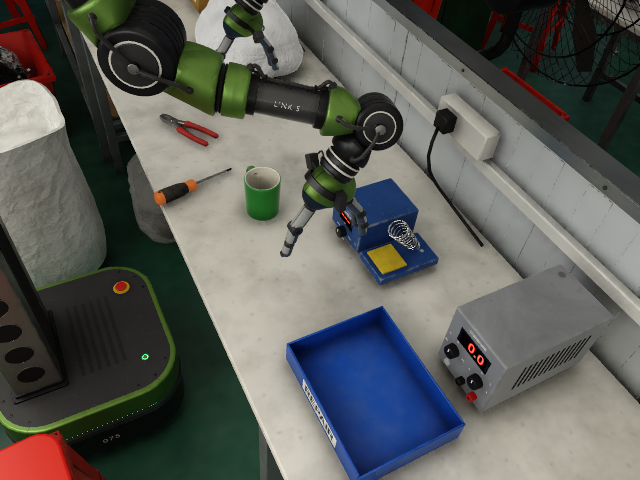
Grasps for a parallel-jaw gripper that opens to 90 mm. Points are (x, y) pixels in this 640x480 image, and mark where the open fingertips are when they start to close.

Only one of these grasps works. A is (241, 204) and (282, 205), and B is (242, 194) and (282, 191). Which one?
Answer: B

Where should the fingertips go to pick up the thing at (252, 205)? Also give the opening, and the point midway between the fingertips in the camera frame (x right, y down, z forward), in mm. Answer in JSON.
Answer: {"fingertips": [[243, 198], [283, 196]], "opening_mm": 86, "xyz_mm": [-122, -92, 1217]}

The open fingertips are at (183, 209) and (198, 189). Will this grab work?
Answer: No

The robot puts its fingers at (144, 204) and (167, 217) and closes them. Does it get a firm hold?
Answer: No

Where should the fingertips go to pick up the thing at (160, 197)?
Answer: [[178, 182], [197, 196]]

